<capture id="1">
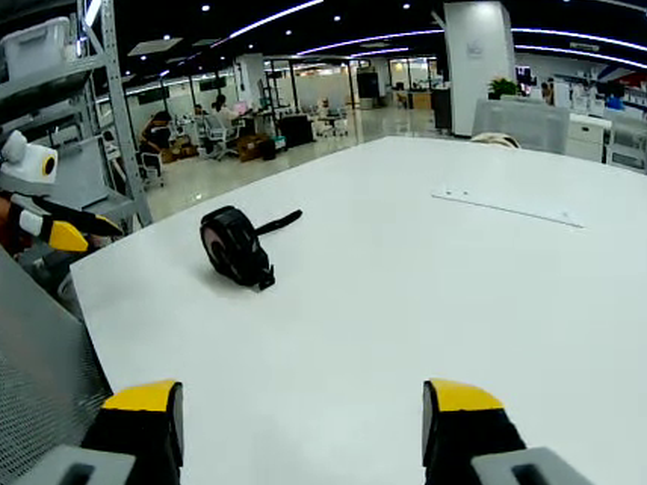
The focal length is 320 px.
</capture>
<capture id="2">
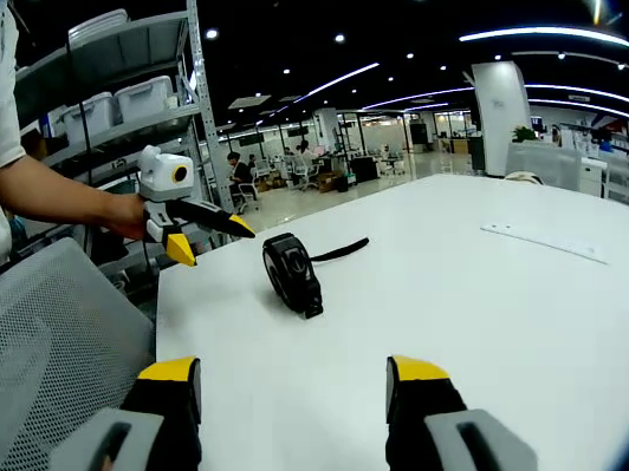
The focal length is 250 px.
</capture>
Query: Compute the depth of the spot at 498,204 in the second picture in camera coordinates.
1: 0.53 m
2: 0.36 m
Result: 1
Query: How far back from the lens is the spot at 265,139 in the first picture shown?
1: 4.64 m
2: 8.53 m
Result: 1
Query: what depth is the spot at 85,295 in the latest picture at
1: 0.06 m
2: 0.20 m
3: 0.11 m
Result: 2
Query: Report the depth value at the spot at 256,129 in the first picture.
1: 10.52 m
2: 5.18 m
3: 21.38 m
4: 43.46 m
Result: 2
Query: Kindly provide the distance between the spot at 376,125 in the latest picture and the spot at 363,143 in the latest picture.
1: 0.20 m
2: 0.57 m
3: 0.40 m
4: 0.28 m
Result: 2
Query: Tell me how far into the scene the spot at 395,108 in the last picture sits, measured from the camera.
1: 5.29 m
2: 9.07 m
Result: 1
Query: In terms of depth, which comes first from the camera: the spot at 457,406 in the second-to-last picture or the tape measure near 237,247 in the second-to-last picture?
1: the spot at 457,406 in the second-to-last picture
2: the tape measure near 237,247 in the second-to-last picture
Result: 1
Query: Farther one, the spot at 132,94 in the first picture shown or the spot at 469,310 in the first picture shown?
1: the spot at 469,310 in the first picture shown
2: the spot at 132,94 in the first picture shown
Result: 2
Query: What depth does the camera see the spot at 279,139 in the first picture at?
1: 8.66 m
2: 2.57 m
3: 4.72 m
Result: 3
